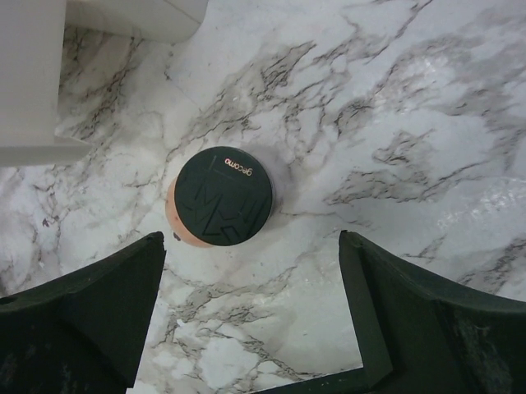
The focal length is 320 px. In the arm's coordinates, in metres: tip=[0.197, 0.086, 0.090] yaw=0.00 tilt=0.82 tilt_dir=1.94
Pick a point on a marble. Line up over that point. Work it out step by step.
Marble: at (388, 104)
Where the gripper would land: (299, 215)
Offset right in the image: about 0.056 m
Offset up in the image: about 0.070 m
Image right, in the arm's axes = (cos(yaw), sin(yaw)) = (cos(0.00), sin(0.00)) = (1.000, 0.000)
Image up, in the arm's axes = (-sin(yaw), cos(yaw)) = (0.000, 1.000)
Move = offset right * image right + offset up * image up = 0.056 * (1.000, 0.000) + 0.070 * (0.000, 1.000) = (0.056, 0.070) m
Target = tip + move = (0.197, 0.086) + (0.056, 0.070) = (0.253, 0.156) m
Distance to move = sqrt(0.056^2 + 0.070^2) = 0.090 m
Lined up before the move (within 0.02 m)? 0.090 >= 0.02, so no
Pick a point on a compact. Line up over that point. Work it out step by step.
Compact: at (219, 200)
Where the gripper would land: (299, 215)
Offset right in the image: about -0.039 m
Offset up in the image: about 0.014 m
Image right, in the arm's axes = (cos(yaw), sin(yaw)) = (cos(0.00), sin(0.00)) = (1.000, 0.000)
Image up, in the arm's axes = (-sin(yaw), cos(yaw)) = (0.000, 1.000)
Move = offset right * image right + offset up * image up = -0.039 * (1.000, 0.000) + 0.014 * (0.000, 1.000) = (-0.039, 0.014) m
Target = tip + move = (0.197, 0.086) + (-0.039, 0.014) = (0.158, 0.100) m
Distance to move = sqrt((-0.039)^2 + 0.014^2) = 0.041 m
Lined up before the move (within 0.02 m)? 0.041 >= 0.02, so no
